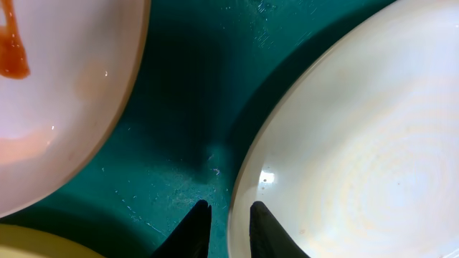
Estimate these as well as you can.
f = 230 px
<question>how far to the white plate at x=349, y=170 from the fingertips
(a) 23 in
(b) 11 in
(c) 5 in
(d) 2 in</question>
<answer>(d) 2 in</answer>
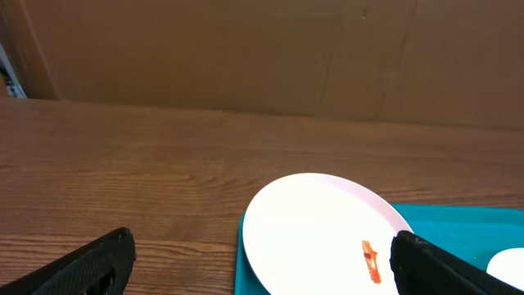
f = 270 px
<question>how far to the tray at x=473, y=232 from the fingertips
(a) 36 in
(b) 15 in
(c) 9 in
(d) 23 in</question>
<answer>(b) 15 in</answer>
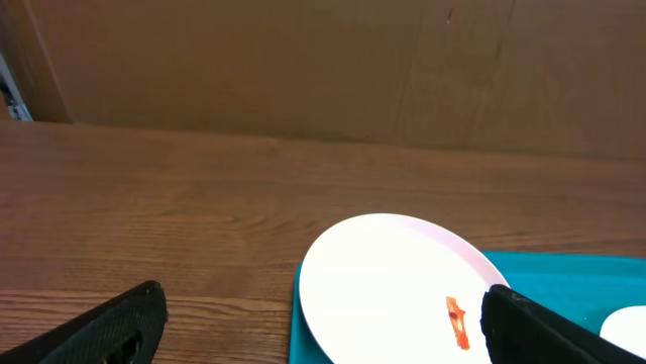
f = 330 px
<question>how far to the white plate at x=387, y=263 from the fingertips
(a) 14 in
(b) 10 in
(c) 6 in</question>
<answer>(b) 10 in</answer>
